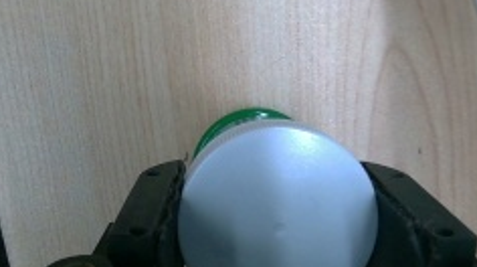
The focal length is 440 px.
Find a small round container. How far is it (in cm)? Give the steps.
Location: (277, 209)
Edge pixels: (187, 178), (366, 262)
Span in the image = √((366 − 187)² + (262 − 178)²) = 198 px
Physical span ≈ 3.9 cm
Depth = focal length × physical span ÷ span in the image = 440 × 3.9 ÷ 198 = 8.7 cm
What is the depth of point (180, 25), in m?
0.134
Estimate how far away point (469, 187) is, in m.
0.146
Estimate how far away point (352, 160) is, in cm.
8.5
